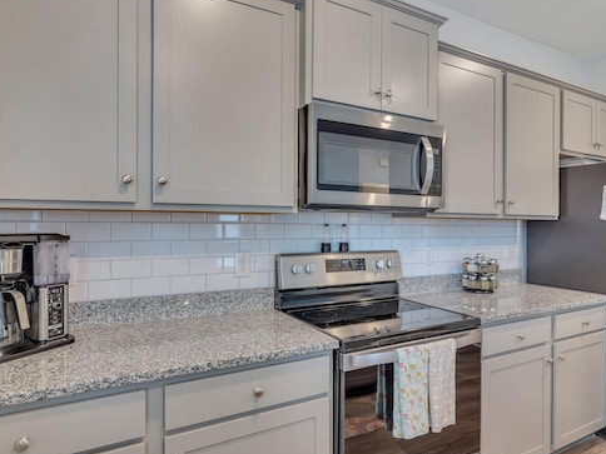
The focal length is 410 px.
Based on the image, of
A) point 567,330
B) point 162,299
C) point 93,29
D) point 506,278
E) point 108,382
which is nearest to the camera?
point 108,382

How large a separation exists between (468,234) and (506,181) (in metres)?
0.48

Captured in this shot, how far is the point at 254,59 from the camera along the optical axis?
5.48 feet

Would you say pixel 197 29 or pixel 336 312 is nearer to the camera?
pixel 197 29

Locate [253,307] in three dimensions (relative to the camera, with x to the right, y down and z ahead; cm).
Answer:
(-23, 39, 202)

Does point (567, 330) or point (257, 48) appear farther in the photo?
point (567, 330)

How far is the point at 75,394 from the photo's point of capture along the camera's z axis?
3.85 ft

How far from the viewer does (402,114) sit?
6.49 feet

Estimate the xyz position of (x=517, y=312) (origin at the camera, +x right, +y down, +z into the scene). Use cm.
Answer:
(108, 43, 200)

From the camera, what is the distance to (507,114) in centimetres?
239

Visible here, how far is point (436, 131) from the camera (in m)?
2.04

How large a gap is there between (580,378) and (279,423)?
6.18 ft

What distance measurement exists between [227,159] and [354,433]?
1.15 metres

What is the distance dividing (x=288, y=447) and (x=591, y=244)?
223cm

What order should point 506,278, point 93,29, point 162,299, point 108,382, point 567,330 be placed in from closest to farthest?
point 108,382, point 93,29, point 162,299, point 567,330, point 506,278

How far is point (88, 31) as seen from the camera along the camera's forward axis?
1418mm

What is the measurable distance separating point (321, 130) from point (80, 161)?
90cm

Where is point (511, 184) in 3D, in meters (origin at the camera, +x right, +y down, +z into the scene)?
(1.27, -0.26, 2.42)

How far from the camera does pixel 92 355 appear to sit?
54.1 inches

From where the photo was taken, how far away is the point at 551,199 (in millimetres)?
2606

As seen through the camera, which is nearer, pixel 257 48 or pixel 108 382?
pixel 108 382

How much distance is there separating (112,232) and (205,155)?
55 cm

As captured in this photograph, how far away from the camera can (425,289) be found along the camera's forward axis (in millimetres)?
2511
